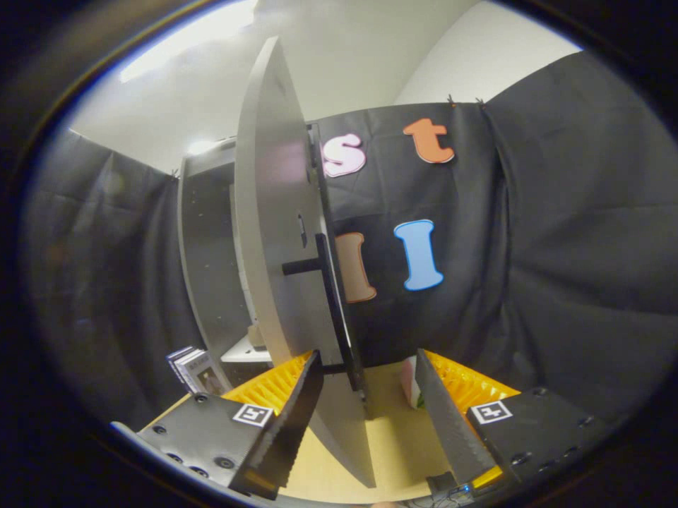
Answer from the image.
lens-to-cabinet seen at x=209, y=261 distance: 59.6cm.
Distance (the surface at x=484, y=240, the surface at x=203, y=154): 103.0cm.
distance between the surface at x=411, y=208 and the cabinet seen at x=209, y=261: 76.1cm.
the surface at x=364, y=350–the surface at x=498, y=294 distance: 66.7cm.
